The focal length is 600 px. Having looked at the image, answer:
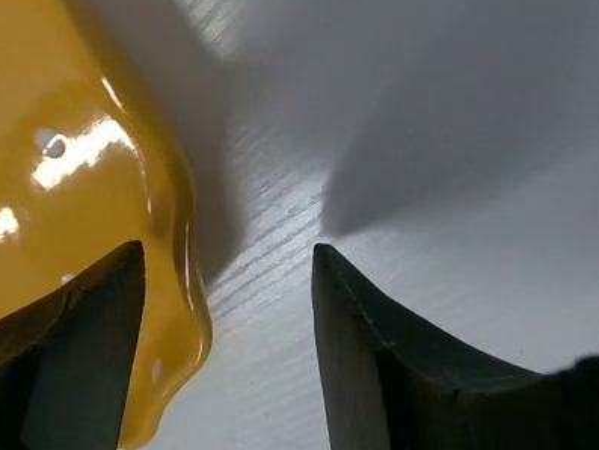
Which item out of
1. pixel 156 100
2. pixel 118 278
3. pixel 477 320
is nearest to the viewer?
pixel 118 278

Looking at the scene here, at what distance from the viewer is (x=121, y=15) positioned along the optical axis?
131 mm

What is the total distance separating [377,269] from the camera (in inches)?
6.36

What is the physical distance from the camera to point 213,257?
166mm

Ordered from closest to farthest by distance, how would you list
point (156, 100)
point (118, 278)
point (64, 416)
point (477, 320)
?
point (64, 416), point (118, 278), point (156, 100), point (477, 320)

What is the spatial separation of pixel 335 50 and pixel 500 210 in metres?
0.056

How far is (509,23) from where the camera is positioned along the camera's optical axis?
0.122 metres

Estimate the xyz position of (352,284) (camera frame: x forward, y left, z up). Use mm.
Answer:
(113, -10, -11)

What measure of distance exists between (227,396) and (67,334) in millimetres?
119

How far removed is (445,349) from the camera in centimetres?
8.5

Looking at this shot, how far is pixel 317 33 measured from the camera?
0.128 metres

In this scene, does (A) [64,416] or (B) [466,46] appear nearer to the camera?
(A) [64,416]

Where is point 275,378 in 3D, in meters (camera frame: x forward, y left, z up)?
(0.190, 0.008, -0.048)

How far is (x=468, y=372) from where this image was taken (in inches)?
2.91

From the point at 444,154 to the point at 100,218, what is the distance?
0.089 metres

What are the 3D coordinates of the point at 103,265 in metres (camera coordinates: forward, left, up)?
(0.123, 0.041, -0.008)

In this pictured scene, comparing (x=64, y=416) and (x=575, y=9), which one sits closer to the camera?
(x=64, y=416)

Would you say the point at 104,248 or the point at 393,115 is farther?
the point at 104,248

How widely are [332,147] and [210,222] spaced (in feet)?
0.133

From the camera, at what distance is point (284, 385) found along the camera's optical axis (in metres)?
0.191

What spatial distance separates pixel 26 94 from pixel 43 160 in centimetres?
1.8

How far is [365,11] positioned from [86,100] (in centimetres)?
6.8

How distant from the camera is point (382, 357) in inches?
3.18
